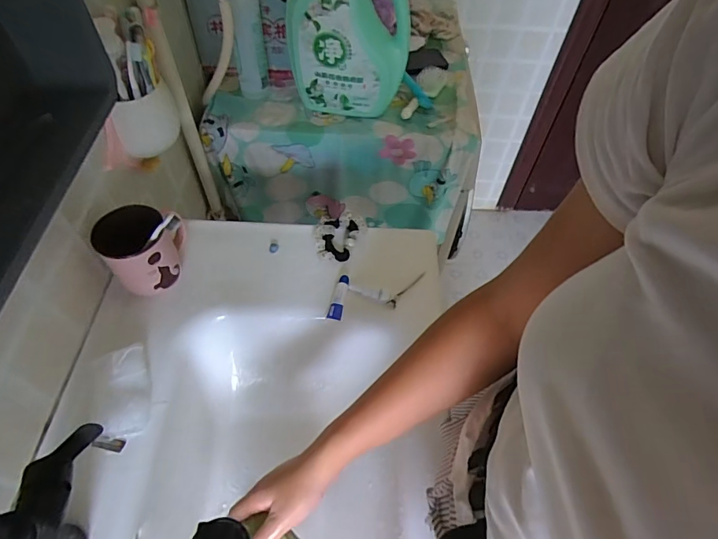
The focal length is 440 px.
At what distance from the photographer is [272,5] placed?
871 millimetres

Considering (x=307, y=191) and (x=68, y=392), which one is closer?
(x=68, y=392)

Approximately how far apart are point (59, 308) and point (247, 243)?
0.256 meters

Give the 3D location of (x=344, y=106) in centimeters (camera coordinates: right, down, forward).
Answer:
(-2.9, -32.7, 88.5)

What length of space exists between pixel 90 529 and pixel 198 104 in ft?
2.603

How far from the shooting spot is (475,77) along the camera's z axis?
140.4cm

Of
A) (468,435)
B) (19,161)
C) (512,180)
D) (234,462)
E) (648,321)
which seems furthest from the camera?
(512,180)

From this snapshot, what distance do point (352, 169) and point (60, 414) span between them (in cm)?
66.1

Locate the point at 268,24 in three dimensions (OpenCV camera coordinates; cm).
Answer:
(-18.7, -50.1, 90.3)

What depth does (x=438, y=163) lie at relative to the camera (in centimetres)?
92.2

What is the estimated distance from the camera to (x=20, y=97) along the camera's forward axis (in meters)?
0.429

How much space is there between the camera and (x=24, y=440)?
1.534ft

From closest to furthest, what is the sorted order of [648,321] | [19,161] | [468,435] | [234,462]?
[648,321] → [468,435] → [19,161] → [234,462]

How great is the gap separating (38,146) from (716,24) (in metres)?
0.543

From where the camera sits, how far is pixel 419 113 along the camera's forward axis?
922 mm

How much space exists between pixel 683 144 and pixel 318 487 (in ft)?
1.293

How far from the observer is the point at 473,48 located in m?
1.326

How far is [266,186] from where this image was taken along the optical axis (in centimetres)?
97.5

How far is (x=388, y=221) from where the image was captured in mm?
1061

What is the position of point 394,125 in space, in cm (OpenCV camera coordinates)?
(7.2, -28.9, 88.5)

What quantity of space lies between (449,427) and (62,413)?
44.1cm

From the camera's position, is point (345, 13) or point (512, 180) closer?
point (345, 13)

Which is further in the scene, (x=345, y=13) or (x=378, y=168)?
(x=378, y=168)
